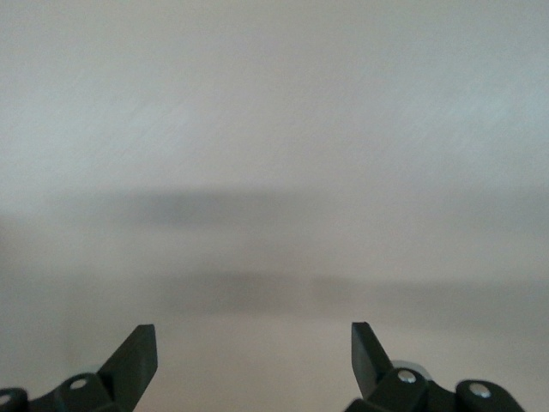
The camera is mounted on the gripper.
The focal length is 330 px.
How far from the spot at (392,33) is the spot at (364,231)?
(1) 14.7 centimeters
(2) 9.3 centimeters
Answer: 1
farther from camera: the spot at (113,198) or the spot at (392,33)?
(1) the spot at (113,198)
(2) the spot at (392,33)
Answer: 1
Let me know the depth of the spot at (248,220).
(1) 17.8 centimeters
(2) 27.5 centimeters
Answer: 2
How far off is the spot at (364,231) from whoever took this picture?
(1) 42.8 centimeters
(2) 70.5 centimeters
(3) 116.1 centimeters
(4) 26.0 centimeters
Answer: 4
